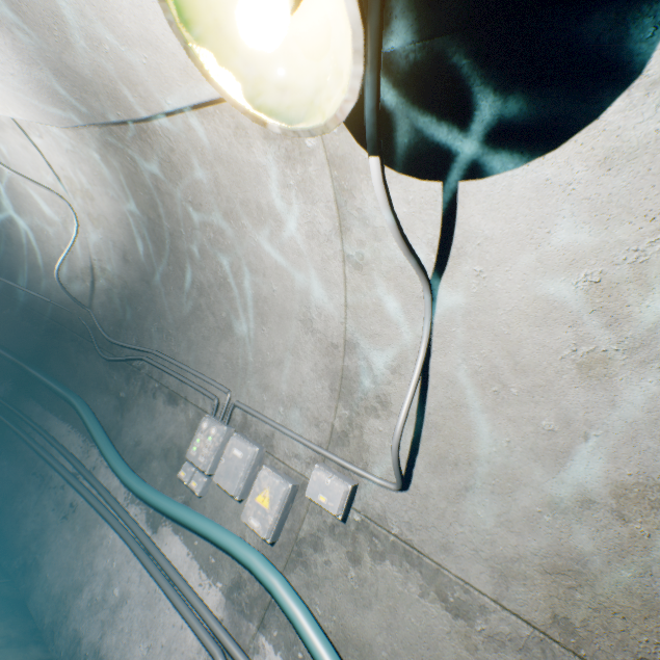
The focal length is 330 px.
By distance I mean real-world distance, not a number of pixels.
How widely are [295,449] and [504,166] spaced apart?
84.7 inches

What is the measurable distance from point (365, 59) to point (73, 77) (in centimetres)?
234

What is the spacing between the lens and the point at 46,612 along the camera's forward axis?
296 centimetres

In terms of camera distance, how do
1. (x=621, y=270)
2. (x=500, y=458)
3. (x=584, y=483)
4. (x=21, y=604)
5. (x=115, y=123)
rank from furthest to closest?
(x=21, y=604) → (x=115, y=123) → (x=500, y=458) → (x=584, y=483) → (x=621, y=270)

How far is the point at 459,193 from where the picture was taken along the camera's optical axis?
1.38m

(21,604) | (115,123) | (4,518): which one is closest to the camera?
(115,123)

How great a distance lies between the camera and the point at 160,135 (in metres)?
2.28

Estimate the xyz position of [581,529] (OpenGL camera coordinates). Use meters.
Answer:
(1.14, -0.90, -1.51)

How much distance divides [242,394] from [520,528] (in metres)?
2.14

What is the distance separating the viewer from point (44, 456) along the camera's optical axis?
351 centimetres

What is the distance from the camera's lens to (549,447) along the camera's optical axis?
5.10 ft

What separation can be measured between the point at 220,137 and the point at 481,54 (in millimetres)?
1485

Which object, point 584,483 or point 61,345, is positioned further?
point 61,345

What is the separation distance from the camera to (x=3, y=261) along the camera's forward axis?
4515 millimetres

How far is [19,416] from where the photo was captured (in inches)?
155

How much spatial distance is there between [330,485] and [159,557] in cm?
164

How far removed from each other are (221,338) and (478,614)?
259cm

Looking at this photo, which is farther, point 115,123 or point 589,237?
point 115,123

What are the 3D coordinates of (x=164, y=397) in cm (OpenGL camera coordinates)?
(-169, -69, -341)

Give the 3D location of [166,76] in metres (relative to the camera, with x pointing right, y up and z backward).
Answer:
(-0.80, 1.25, -1.64)

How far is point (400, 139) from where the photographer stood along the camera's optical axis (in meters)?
1.38

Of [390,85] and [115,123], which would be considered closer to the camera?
[390,85]

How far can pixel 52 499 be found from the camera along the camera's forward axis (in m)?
3.48
